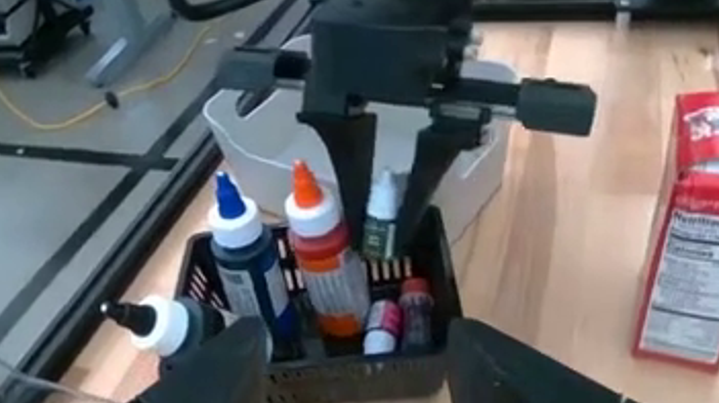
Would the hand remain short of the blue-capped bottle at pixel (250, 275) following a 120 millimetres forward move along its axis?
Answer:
yes
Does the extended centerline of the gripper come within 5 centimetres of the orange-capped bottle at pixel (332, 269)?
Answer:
no
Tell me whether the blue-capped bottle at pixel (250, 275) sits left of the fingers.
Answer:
yes
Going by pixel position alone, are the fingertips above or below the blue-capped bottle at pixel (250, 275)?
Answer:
In the shot, the fingertips are below the blue-capped bottle at pixel (250, 275).
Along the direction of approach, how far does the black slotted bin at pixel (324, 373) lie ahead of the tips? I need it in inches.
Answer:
Ignoring sideways offset, the black slotted bin at pixel (324, 373) is ahead of the fingertips along the approach axis by 7.9 inches.
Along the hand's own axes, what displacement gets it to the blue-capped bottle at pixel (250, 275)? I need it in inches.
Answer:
The fingertips will meet the blue-capped bottle at pixel (250, 275) after a gripper-frame move of 1.5 inches to the left, 3.4 inches down and 9.2 inches forward.
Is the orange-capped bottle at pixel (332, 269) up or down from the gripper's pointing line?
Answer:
In the tool frame, pointing straight at the orange-capped bottle at pixel (332, 269) requires the gripper to move down.
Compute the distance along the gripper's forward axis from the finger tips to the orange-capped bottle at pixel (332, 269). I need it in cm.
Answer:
The forward offset of the orange-capped bottle at pixel (332, 269) from the gripper's fingertips along the gripper's pointing direction is 23.4 centimetres.
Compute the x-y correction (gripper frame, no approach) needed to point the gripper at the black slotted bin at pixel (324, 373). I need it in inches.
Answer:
To line the gripper up with the black slotted bin at pixel (324, 373) in its own frame, it should move 0.1 inches to the right and 5.0 inches down.
